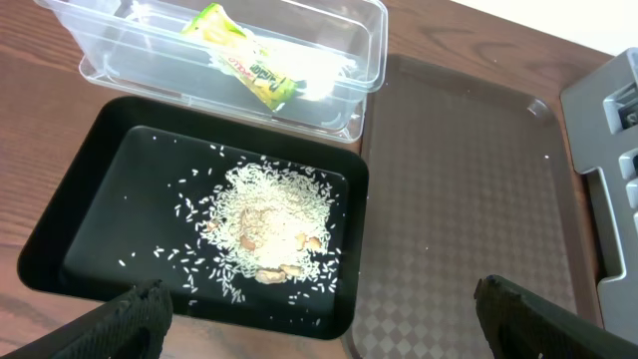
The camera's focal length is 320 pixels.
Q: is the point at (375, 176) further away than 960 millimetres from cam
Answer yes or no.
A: no
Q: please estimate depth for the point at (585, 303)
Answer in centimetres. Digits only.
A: 38.1
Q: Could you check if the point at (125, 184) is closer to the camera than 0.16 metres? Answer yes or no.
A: no
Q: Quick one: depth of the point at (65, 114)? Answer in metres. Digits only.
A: 0.337
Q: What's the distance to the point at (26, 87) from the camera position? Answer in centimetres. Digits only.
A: 33.9
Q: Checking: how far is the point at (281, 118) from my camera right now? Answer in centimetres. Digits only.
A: 38.0
